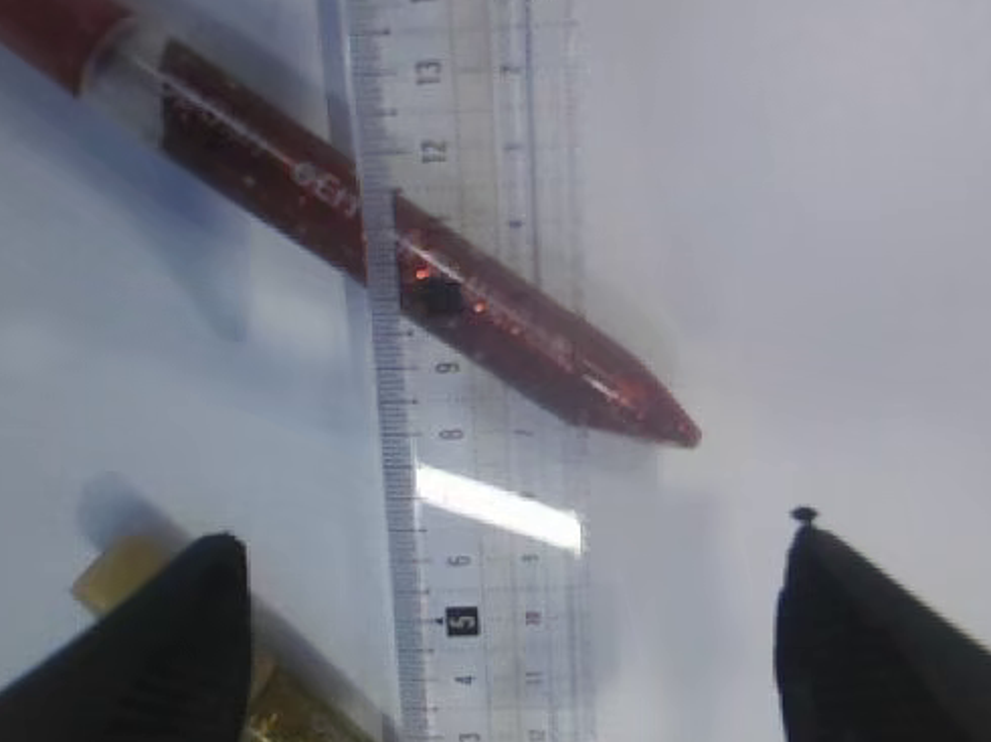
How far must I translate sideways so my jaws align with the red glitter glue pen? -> left 2.3 inches
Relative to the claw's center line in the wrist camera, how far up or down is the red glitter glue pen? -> up 2.6 inches
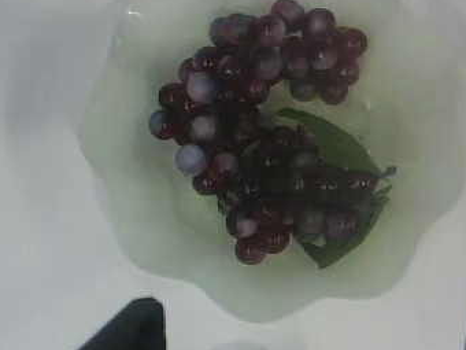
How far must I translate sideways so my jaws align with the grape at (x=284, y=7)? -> left 0.6 inches
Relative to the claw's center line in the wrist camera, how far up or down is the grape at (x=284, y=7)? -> up 0.8 inches
